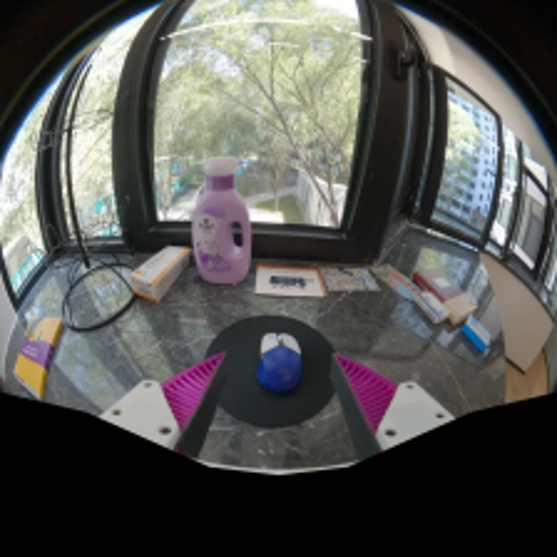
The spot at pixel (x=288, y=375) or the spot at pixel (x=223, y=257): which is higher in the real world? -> The spot at pixel (x=223, y=257)
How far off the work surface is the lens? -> Roughly 30.5 centimeters
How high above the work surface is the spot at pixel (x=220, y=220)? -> Roughly 15.2 centimeters
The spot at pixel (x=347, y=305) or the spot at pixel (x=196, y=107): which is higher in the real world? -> The spot at pixel (x=196, y=107)
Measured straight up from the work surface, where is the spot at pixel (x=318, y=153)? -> Roughly 29.2 centimeters
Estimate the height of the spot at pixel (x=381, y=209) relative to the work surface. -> Roughly 18.1 centimeters
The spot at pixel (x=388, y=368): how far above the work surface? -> Roughly 0.0 centimeters
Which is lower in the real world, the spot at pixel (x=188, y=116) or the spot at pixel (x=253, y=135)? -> The spot at pixel (x=253, y=135)
